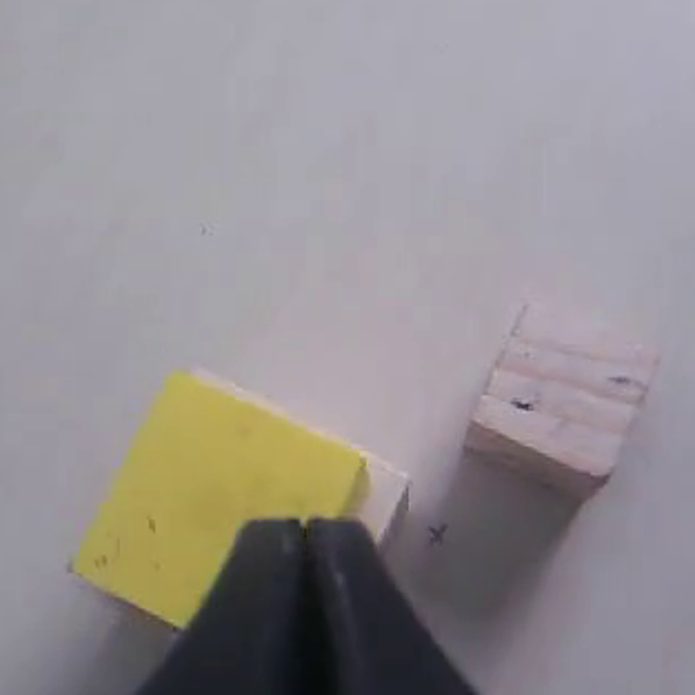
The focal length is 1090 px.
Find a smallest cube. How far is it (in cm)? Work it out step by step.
Pixel: (565, 391)
Edge pixels: (529, 473), (597, 324)
Size in pixels = √((597 - 529)² + (473 - 324)²) = 164 px
Real size ≈ 6.0 cm
Depth = focal length × real size / size in pixels = 1090 × 6.0 / 164 = 39.9 cm
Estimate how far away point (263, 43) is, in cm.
48.7
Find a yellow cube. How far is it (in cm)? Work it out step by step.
Pixel: (214, 465)
Edge pixels: (171, 623), (275, 414)
Size in pixels = √((275 - 171)² + (623 - 414)²) = 233 px
Real size ≈ 5.9 cm
Depth = focal length × real size / size in pixels = 1090 × 5.9 / 233 = 27.6 cm
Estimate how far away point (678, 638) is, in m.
0.40
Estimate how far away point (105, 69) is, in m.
0.49
